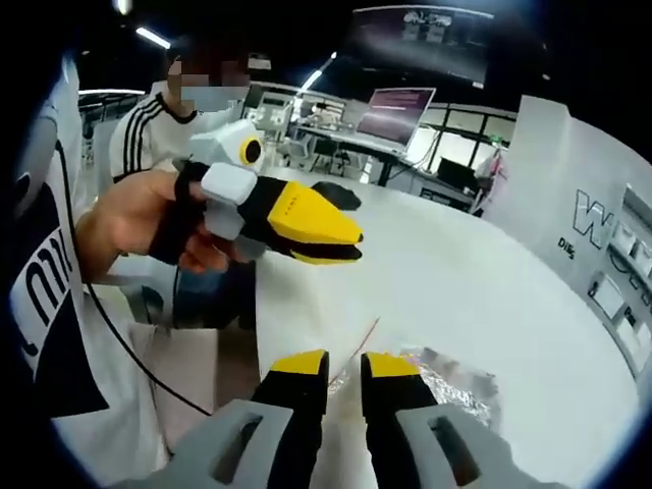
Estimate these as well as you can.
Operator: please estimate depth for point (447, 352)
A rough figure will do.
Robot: 0.15 m.
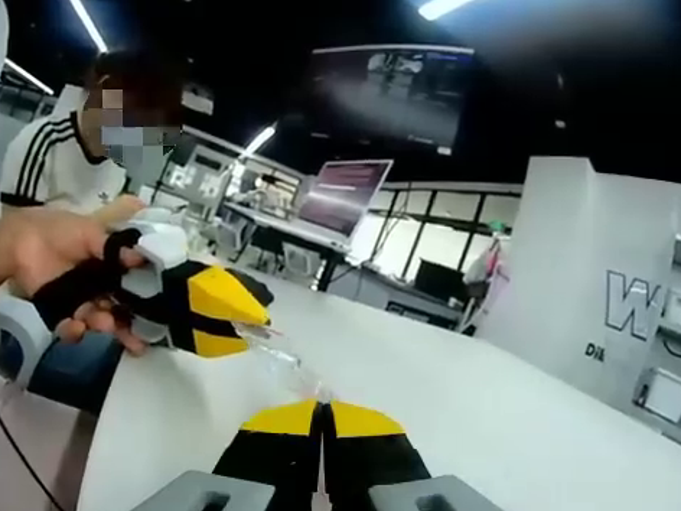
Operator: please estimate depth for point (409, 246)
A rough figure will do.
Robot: 4.69 m.
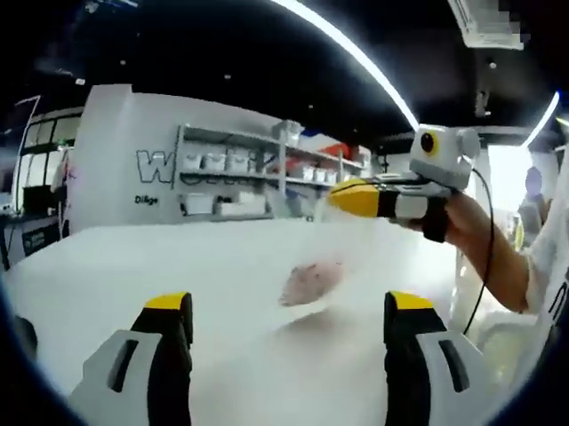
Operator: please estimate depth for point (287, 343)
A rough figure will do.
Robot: 0.15 m.
